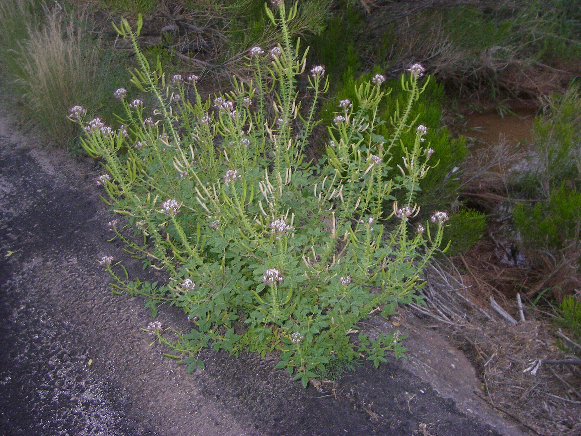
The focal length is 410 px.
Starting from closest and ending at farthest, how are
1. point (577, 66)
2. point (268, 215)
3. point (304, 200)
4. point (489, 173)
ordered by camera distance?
point (268, 215) → point (304, 200) → point (489, 173) → point (577, 66)

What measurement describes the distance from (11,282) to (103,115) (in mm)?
1757

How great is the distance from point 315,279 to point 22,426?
4.63 ft

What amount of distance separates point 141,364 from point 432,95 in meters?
3.86

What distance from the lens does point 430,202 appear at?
123 inches

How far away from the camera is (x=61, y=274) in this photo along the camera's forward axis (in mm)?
2504

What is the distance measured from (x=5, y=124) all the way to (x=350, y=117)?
335 cm

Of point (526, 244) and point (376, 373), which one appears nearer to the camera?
point (376, 373)

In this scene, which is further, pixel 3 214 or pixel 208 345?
pixel 3 214

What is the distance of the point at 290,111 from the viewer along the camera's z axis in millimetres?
2441

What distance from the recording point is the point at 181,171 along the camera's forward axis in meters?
1.93

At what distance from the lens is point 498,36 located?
501 cm

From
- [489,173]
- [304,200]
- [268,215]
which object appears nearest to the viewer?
[268,215]

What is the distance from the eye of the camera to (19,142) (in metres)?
3.71

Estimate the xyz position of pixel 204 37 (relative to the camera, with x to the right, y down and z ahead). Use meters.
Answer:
(-0.87, -1.83, 4.15)

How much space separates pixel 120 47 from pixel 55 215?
1.99 meters

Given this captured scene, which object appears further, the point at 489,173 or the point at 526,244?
the point at 489,173

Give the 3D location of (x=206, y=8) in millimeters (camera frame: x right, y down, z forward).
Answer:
(-747, -1867, 3656)

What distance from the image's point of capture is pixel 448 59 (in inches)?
198

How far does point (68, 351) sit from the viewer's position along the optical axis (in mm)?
2084

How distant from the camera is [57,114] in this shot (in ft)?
11.7

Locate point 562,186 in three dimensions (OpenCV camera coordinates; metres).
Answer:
(2.17, -0.25, 3.27)

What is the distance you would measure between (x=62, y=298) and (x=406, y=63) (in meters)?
4.31
